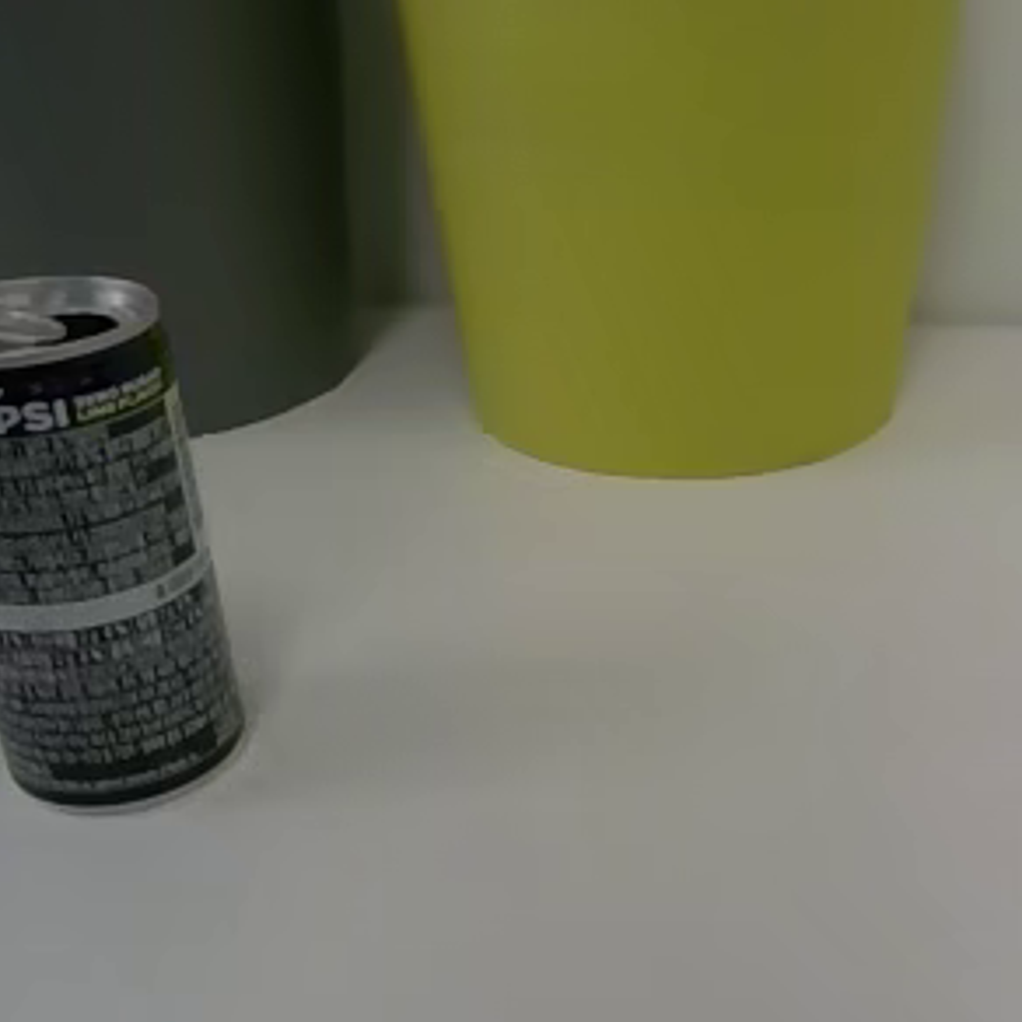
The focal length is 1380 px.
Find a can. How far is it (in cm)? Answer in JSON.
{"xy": [71, 544], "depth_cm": 26.6}
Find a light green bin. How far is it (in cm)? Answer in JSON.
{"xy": [677, 29], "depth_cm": 37.1}
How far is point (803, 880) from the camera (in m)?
0.28
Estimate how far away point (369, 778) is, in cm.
31.2
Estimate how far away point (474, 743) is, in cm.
32.3
